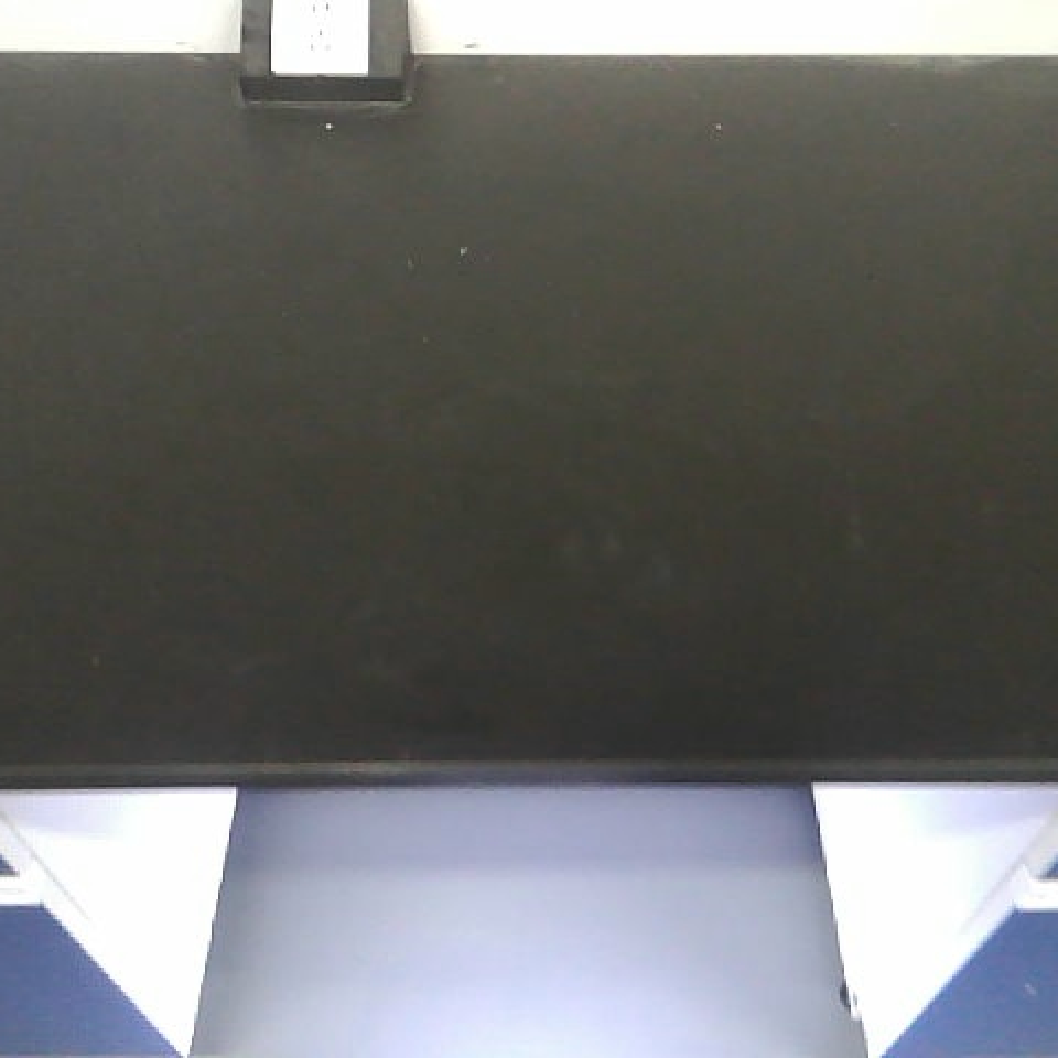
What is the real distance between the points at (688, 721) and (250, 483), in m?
0.314
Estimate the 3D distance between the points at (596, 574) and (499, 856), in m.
0.783
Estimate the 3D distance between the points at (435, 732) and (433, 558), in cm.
11.7
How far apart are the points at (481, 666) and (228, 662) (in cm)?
14.1
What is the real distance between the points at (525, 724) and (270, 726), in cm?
13.7
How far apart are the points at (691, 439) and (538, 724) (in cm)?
23.2
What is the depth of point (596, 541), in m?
0.665
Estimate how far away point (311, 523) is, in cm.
66.8
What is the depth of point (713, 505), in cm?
68.1
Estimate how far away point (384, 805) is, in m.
1.367
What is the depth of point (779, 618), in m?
0.623
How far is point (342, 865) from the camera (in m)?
1.327
